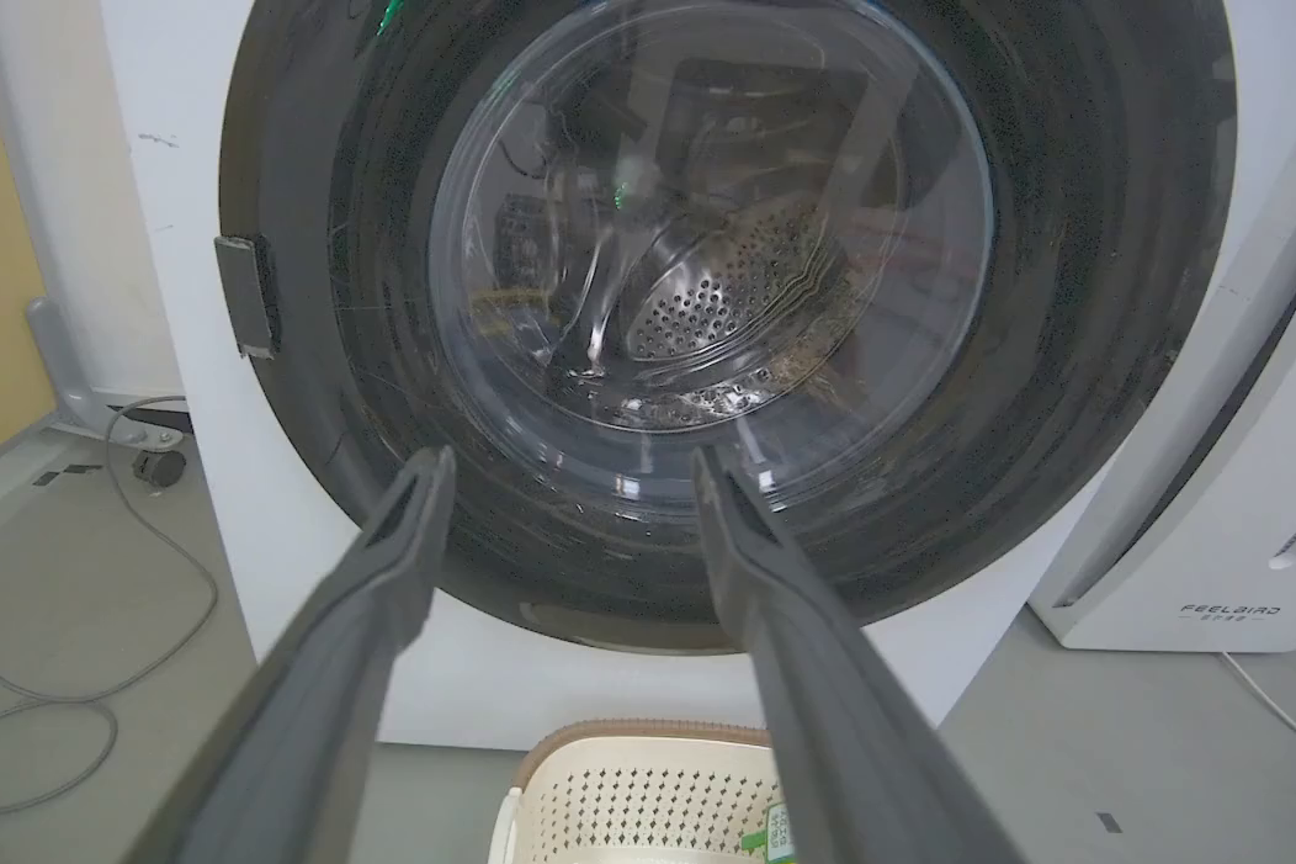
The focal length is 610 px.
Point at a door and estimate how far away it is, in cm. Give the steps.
Pixel: (1072, 308)
Edges: (233, 327), (1189, 327)
Apparent size = 1189 - 233 = 956 px
Real size ≈ 48.8 cm
Distance = focal length * real size / apparent size = 610 * 48.8 / 956 = 31.1 cm
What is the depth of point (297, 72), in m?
0.267
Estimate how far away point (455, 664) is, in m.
0.501
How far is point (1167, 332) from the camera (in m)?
0.292
